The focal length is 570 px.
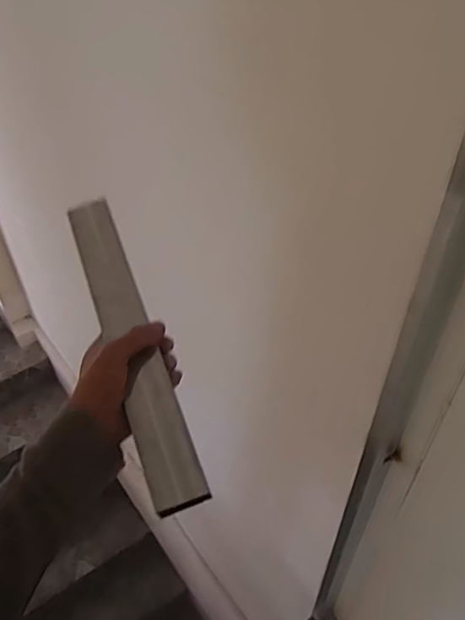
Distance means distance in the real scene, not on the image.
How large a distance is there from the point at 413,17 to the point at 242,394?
57.57 inches

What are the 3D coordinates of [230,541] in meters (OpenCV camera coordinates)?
(-0.007, 0.868, 2.101)

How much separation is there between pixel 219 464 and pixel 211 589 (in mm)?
575

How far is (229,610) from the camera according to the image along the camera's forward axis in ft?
7.109

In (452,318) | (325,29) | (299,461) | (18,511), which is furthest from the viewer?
(299,461)

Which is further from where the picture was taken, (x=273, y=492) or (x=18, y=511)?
(x=273, y=492)

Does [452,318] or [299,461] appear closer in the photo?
[452,318]

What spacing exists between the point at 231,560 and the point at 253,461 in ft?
1.378

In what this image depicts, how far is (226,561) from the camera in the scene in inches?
83.68

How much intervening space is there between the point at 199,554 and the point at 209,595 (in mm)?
180

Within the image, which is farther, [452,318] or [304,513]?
[304,513]

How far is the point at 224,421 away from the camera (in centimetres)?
200.6

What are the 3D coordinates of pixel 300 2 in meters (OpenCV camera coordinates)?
(0.088, -0.403, 0.753)

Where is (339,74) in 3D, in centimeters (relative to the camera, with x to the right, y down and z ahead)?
(15.2, -33.4, 81.5)

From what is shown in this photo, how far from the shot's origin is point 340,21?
2.537 ft

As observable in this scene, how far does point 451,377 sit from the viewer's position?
0.694 metres

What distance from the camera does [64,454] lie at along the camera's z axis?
20.08 inches

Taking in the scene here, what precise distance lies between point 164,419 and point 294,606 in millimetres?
1778

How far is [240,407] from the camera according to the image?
199.1 cm

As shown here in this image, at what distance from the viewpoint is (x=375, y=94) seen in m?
0.821

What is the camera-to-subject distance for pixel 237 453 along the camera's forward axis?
6.603ft

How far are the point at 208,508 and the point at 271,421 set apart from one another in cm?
43.9

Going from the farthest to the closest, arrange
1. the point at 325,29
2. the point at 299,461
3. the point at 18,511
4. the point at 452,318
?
the point at 299,461 > the point at 325,29 > the point at 452,318 > the point at 18,511
